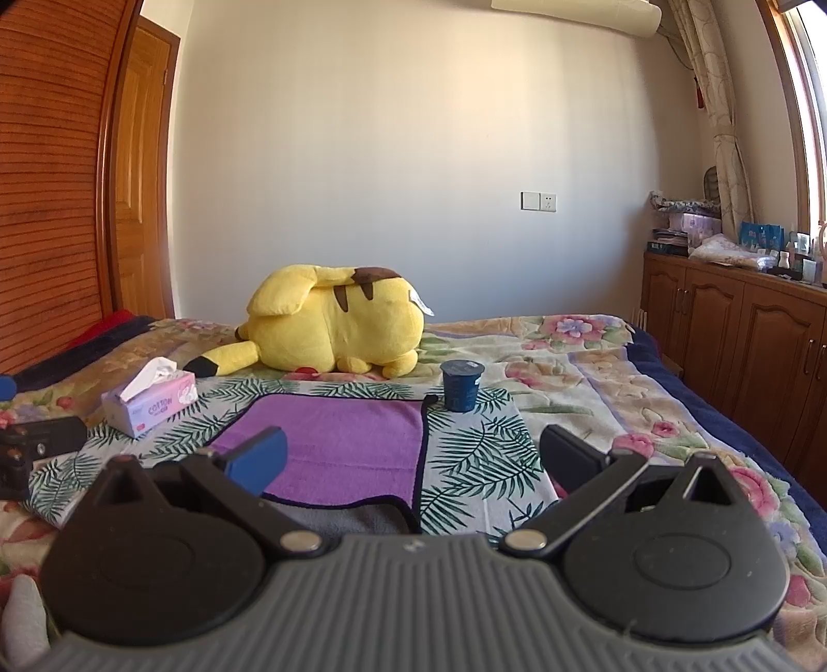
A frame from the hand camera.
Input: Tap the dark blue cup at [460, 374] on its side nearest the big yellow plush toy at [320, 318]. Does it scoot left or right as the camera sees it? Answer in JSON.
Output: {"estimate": "right"}
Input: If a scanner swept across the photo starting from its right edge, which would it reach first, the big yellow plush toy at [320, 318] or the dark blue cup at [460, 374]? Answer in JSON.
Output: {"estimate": "the dark blue cup"}
